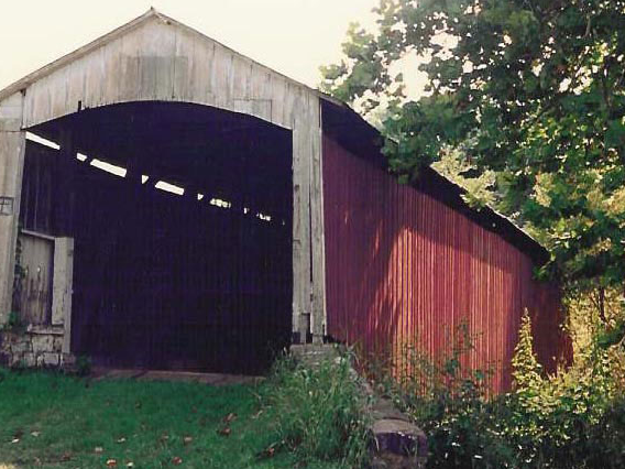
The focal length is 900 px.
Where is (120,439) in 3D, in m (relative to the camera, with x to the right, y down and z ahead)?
(-1.87, 2.00, 8.65)

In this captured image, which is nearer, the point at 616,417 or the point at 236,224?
the point at 616,417

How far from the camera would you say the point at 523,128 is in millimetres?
10621

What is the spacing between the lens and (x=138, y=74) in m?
11.8

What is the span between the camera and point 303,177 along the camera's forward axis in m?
11.2

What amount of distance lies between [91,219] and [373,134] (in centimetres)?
476

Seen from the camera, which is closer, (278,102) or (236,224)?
(278,102)

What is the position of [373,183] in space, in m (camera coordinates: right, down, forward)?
(0.86, -0.72, 12.73)

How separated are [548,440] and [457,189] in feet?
17.3

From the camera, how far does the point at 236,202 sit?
17.1m

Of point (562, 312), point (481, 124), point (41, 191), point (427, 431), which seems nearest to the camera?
point (427, 431)

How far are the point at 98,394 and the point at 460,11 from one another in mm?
6150

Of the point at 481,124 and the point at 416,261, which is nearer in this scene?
the point at 481,124

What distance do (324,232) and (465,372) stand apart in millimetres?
4051

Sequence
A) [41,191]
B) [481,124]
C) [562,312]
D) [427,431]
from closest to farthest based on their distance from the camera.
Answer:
1. [427,431]
2. [481,124]
3. [41,191]
4. [562,312]

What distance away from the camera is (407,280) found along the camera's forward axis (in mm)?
13512

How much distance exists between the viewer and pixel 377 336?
12464 mm

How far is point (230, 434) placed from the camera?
871cm

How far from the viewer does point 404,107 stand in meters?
10.8

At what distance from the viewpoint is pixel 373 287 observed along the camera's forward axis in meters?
12.4

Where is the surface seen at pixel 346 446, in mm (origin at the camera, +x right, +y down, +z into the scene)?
(281, 1774, 7502)

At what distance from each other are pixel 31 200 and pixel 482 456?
735cm

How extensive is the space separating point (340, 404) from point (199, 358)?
6.97 m
